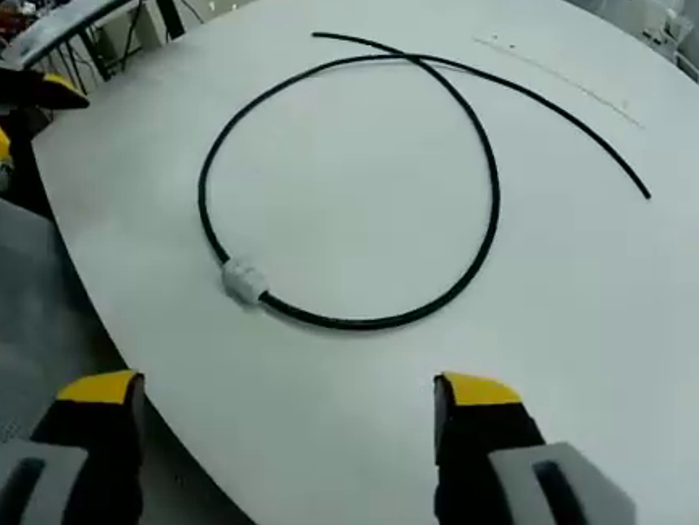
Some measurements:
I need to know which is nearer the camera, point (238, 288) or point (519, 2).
point (238, 288)
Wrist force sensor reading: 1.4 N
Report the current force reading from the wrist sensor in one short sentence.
The wrist force sensor reads 1.4 N.
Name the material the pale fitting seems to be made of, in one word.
Plastic
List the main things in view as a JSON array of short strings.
["black cable", "pale grey fitting", "white table", "black and yellow gripper fingers"]
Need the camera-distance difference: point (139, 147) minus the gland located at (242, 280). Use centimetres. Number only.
9.9
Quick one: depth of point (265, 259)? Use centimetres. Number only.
23.2
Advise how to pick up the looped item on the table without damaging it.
Grip it gently along a straight-running section and lift slowly so that it doesn't kink.
